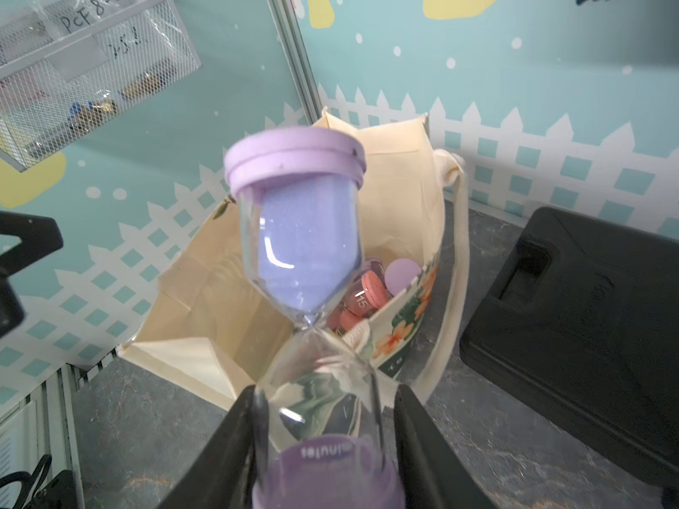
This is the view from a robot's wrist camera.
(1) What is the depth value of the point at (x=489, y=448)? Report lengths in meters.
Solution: About 0.320 m
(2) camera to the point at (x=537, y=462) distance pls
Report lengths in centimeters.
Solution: About 30.5 cm
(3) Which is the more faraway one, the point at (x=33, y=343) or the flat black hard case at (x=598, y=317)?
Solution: The point at (x=33, y=343)
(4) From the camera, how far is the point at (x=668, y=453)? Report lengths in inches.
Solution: About 9.5 in
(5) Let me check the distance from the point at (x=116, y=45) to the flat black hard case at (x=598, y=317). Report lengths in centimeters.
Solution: About 62.4 cm
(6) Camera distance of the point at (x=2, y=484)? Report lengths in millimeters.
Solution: About 349 mm
